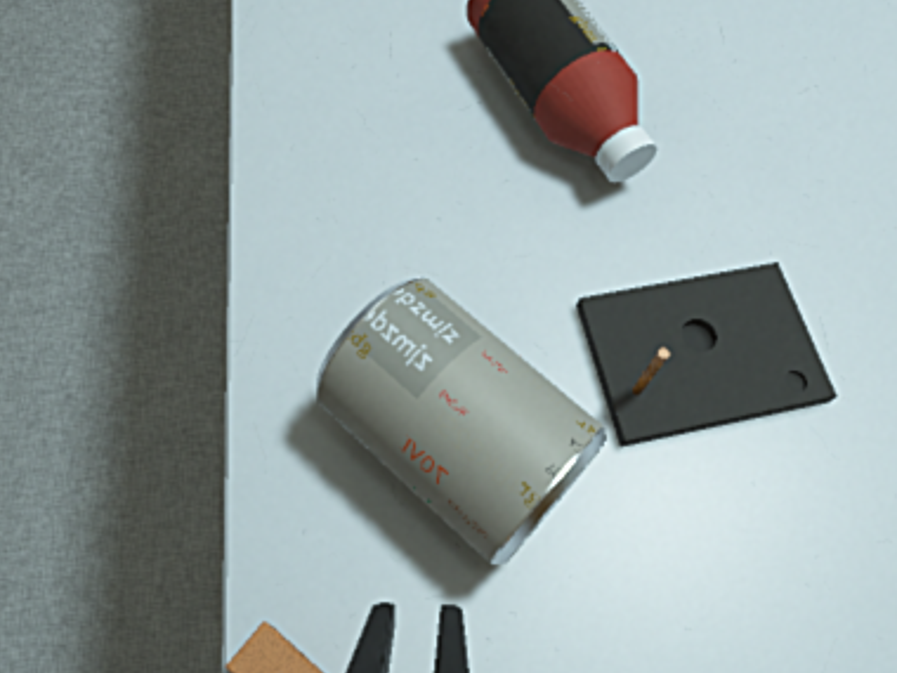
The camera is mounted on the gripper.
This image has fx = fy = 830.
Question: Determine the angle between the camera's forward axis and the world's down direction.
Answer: 24°

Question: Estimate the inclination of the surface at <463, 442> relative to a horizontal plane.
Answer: 26°

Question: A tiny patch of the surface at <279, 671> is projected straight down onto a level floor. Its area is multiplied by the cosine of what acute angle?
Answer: 0°

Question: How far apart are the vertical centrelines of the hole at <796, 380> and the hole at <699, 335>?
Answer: 5 cm

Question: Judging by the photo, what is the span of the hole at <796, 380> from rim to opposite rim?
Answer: 1 cm

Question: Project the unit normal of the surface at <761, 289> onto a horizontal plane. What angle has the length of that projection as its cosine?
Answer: 90°

